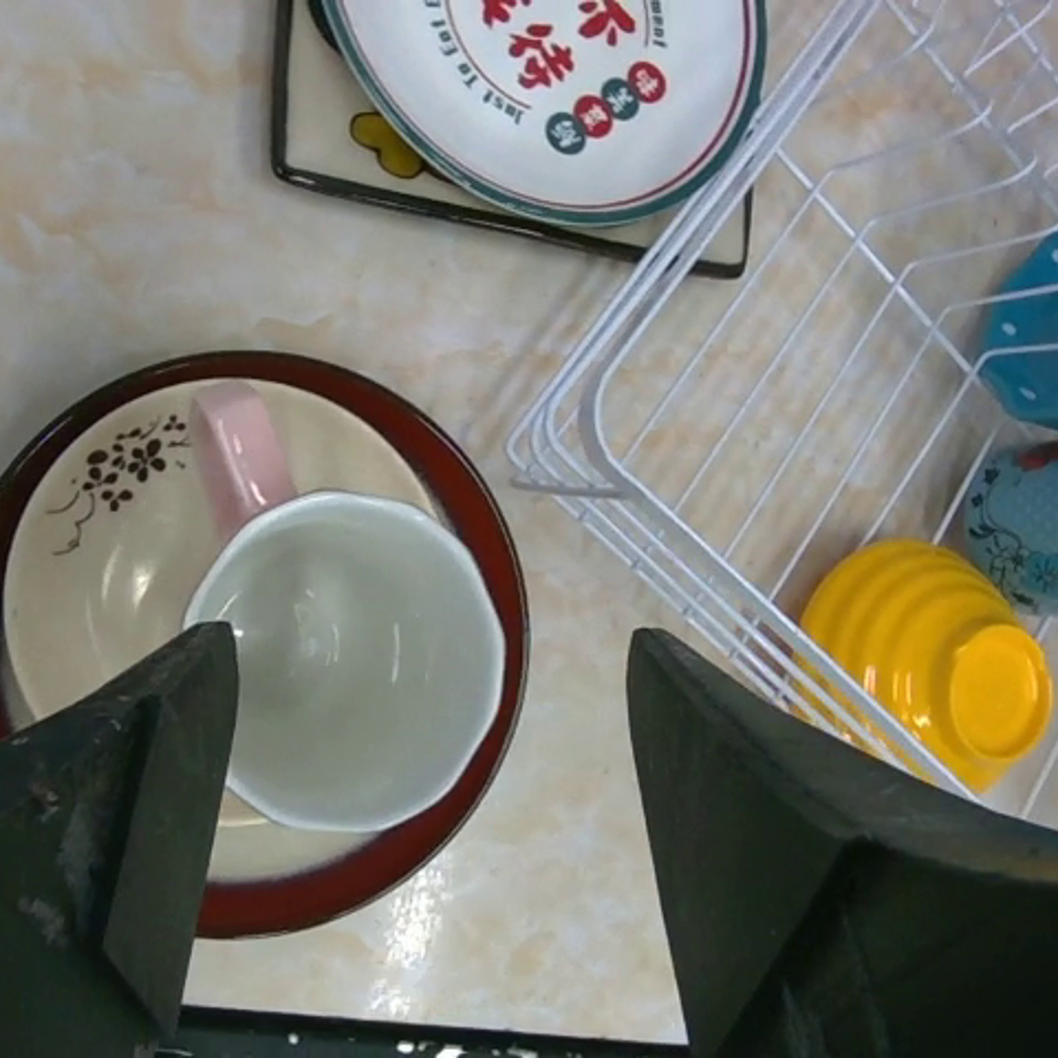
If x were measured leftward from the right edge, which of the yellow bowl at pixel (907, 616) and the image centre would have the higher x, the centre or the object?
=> the centre
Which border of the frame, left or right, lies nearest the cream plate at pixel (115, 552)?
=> left
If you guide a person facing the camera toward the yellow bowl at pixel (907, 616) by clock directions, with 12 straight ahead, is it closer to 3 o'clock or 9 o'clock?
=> 9 o'clock
